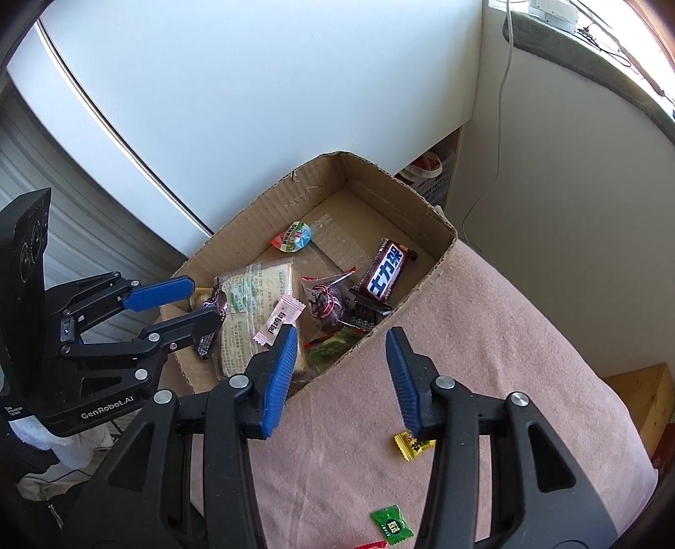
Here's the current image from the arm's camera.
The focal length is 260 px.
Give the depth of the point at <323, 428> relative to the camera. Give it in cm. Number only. 21.4
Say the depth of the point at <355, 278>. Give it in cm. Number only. 25.0
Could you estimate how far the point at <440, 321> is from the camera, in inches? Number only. 9.2
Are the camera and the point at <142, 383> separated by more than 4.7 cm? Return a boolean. True
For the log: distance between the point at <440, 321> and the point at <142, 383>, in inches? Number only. 9.5
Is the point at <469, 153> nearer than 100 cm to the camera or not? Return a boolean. True
